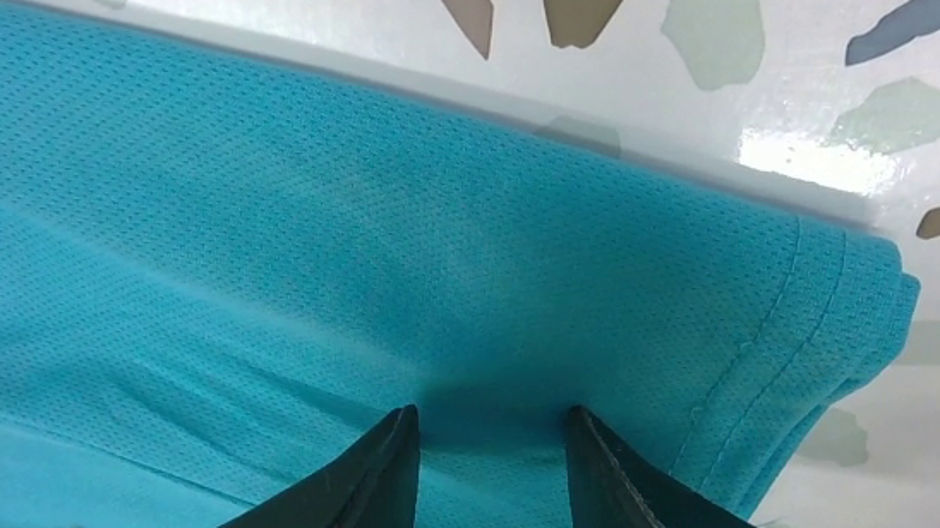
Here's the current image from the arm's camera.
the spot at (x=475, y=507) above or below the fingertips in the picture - below
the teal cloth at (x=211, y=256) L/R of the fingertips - left
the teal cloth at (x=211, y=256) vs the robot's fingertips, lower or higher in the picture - higher
